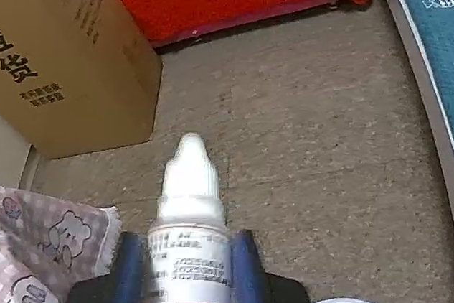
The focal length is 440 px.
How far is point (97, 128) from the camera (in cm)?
140.6
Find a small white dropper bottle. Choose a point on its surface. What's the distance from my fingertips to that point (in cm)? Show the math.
Where the fingertips would meet: pixel (191, 255), depth ≈ 12.9 cm
Small white dropper bottle: pixel (190, 245), depth ≈ 11.6 cm
Ahead = object depth − fingertip depth = 11.6 − 12.9 = -1.3 cm
Right of the fingertips ≈ -0.1 cm
Down from the fingertips ≈ -0.6 cm
Total distance = √(ahead² + right² + down²) = √((-1.3)² + (-0.1)² + (-0.6)²) = 1.4 cm
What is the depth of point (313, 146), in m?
1.183
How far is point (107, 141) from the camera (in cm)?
145.6
